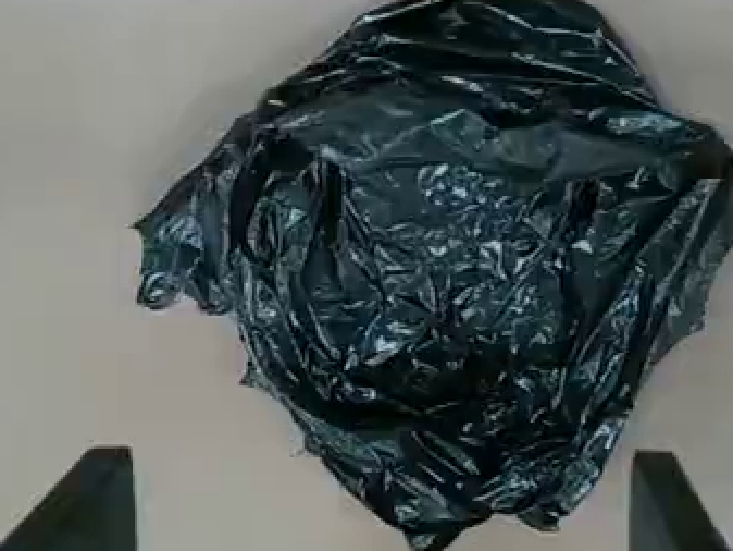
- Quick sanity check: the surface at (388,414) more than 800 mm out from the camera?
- No.
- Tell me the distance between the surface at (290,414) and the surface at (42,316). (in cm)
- 20.9 cm.
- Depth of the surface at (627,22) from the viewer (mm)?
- 540 mm.
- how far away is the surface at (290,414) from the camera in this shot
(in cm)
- 60.7 cm.
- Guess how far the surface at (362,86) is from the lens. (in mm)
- 520 mm.
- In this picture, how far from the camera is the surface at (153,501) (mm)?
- 713 mm.
